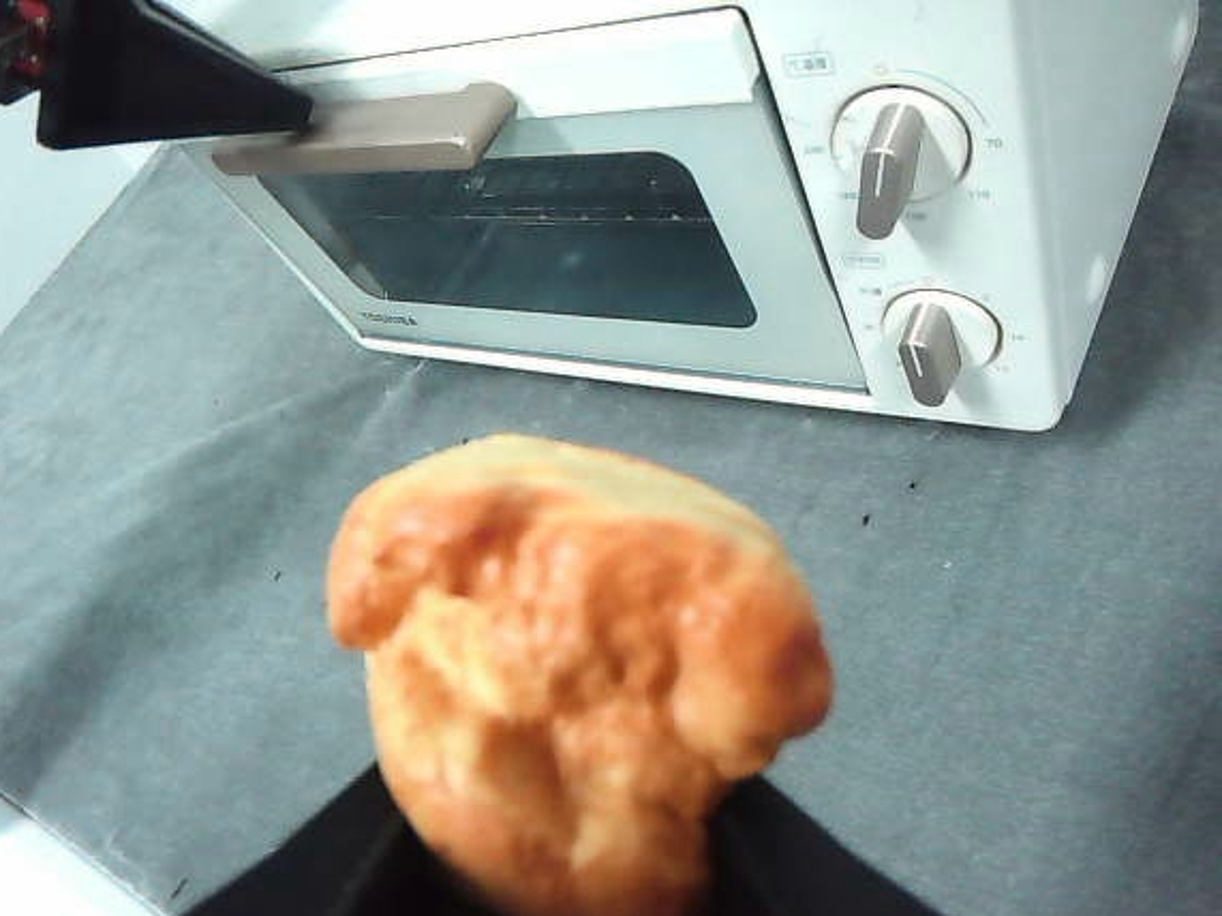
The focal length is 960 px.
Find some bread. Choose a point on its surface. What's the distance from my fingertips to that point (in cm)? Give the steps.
Where the fingertips would meet: pixel (562, 742), depth: about 12.3 cm
Bread: pixel (570, 688), depth: about 8.3 cm
Ahead = object depth - fingertip depth = 8.3 - 12.3 = -4.0 cm
Right of the fingertips: about 0.0 cm
Down from the fingertips: about -1.4 cm
Total distance = sqrt(ahead^2 + right^2 + down^2) = sqrt((-4.0)^2 + 0.0^2 + (-1.4)^2) = 4.2 cm
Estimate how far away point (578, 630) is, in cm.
8.3
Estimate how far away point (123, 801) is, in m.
0.473
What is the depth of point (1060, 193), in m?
0.271
